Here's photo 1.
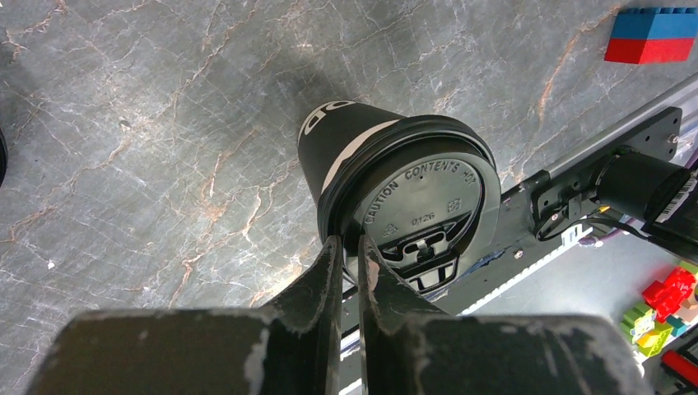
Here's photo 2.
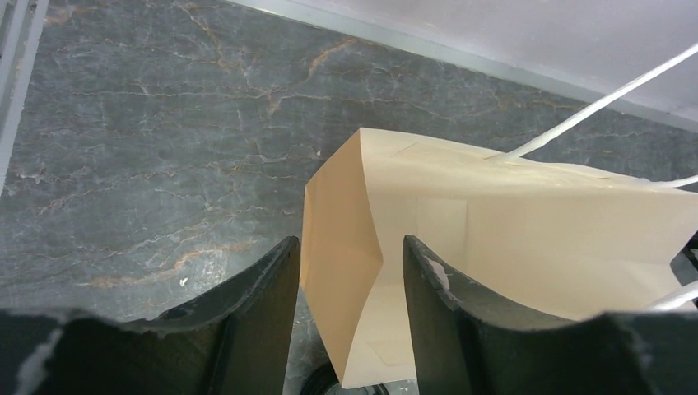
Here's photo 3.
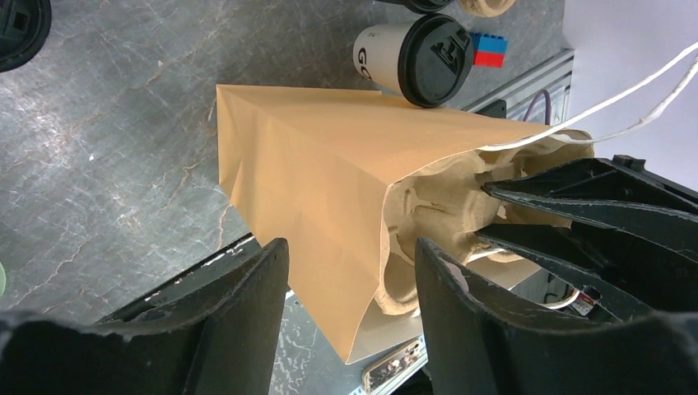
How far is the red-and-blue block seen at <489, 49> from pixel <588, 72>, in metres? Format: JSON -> {"result_m": 0.317}
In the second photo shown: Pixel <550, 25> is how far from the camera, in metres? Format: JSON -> {"result_m": 0.404}
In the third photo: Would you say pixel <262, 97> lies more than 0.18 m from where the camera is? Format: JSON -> {"result": true}
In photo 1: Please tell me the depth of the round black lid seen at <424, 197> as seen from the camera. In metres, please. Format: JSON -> {"result_m": 0.147}
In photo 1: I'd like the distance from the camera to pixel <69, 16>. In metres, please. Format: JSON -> {"result_m": 0.181}
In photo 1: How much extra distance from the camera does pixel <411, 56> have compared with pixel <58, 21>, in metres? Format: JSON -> {"result_m": 0.077}
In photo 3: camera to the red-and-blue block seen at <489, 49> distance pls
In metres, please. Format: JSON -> {"result_m": 0.508}
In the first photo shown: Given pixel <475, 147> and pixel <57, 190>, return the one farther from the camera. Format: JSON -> {"result": "pixel <57, 190>"}
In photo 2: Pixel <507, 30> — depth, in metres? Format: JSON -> {"result_m": 0.426}
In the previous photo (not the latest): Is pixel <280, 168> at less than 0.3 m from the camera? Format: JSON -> {"result": false}
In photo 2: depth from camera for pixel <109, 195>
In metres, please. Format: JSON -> {"result_m": 0.372}
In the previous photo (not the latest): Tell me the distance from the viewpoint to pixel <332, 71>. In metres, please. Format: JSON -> {"result_m": 0.431}
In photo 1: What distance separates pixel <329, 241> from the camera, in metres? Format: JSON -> {"result_m": 0.133}
